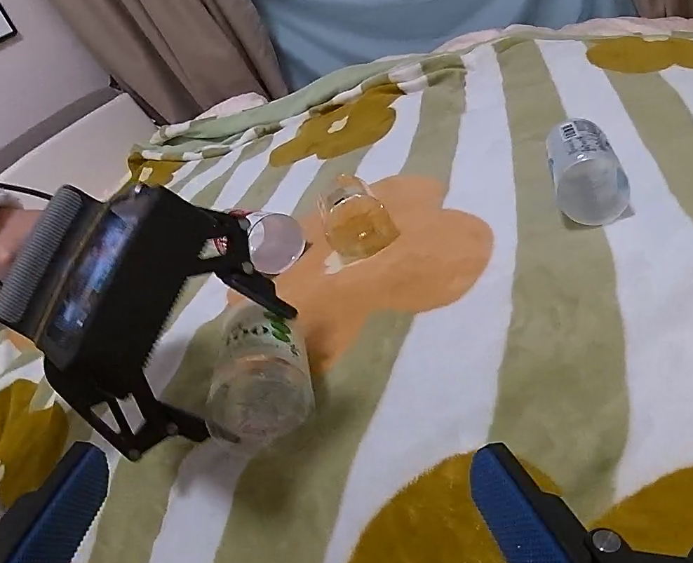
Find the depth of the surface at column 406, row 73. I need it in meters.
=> 0.704 m
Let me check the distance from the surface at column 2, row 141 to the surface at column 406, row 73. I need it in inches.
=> 45.7 in
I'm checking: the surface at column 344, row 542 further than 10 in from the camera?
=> No
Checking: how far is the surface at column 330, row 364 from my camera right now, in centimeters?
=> 29.3 cm
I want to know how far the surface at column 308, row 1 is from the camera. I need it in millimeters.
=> 1104 mm
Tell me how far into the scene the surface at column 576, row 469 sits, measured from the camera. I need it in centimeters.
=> 16.1 cm
